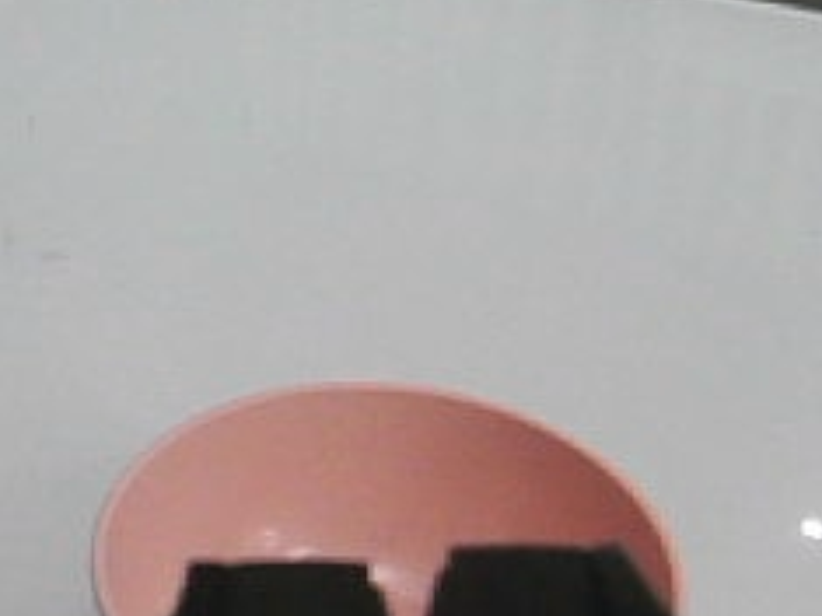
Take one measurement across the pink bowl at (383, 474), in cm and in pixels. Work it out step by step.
Real size: about 13.3 cm
Opposite edges: (97, 538), (653, 517)
Apparent size = sqrt((653 - 97)^2 + (538 - 517)^2) = 556 px
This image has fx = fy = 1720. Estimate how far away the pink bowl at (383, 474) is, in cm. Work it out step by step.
Distance from the camera = focal length * real size / apparent size = 1720 * 13.3 / 556 = 41.1 cm
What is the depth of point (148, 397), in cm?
53.9
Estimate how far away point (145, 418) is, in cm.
53.0
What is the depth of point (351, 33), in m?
0.81
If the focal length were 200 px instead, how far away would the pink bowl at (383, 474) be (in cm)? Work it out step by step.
Distance from the camera = focal length * real size / apparent size = 200 * 13.3 / 556 = 4.8 cm
